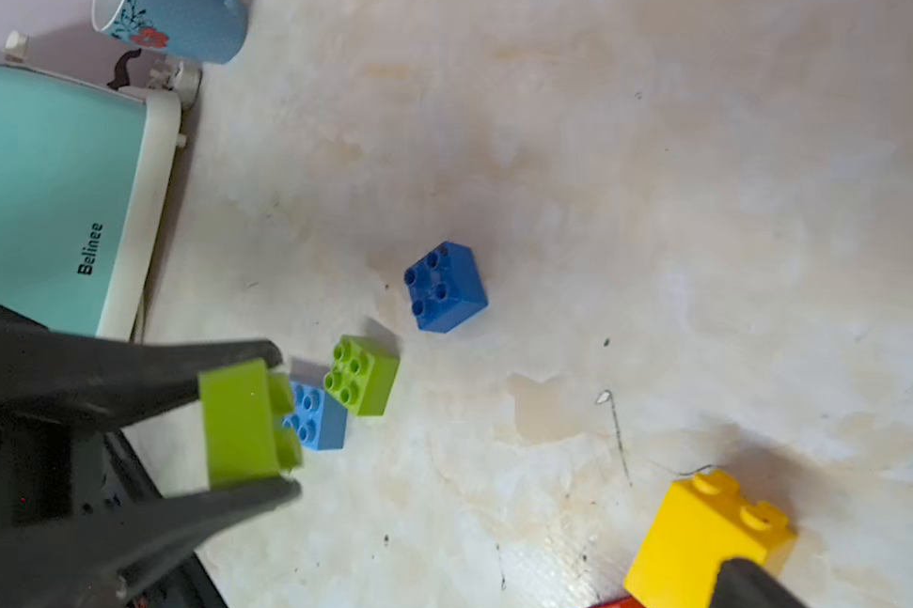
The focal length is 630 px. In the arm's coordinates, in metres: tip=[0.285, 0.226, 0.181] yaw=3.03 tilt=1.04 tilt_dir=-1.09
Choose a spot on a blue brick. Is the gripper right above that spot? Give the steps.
Blue brick: at (442, 279)
Spot straight below the gripper: (771, 538)
Error right in the image ~ -0.125 m
Error up in the image ~ 0.104 m
Image right, in the arm's axes = (cos(yaw), sin(yaw)) = (cos(3.03), sin(3.03)) = (-0.994, 0.111)
Image up, in the arm's axes = (-sin(yaw), cos(yaw)) = (-0.111, -0.994)
Move = error right * image right + error up * image up = -0.125 * (-0.994, 0.111) + 0.104 * (-0.111, -0.994) = (0.113, -0.117) m
Goal = tip + move = (0.285, 0.226) + (0.113, -0.117) = (0.398, 0.109) m
Length of the move = sqrt(0.113**2 + (-0.117)**2) = 0.163 m
Lined up (within 0.02 m)? 0.163 >= 0.02, so no
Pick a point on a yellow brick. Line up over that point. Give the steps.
Yellow brick: at (712, 526)
Spot straight below the gripper: (771, 538)
Error right in the image ~ -0.008 m
Error up in the image ~ 0.004 m
Image right, in the arm's axes = (cos(yaw), sin(yaw)) = (cos(3.03), sin(3.03)) = (-0.994, 0.111)
Image up, in the arm's axes = (-sin(yaw), cos(yaw)) = (-0.111, -0.994)
Move = error right * image right + error up * image up = -0.008 * (-0.994, 0.111) + 0.004 * (-0.111, -0.994) = (0.008, -0.005) m
Goal = tip + move = (0.285, 0.226) + (0.008, -0.005) = (0.293, 0.221) m
Length of the move = sqrt(0.008**2 + (-0.005)**2) = 0.009 m
Already lined up (within 0.02 m)? 0.009 < 0.02, so yes
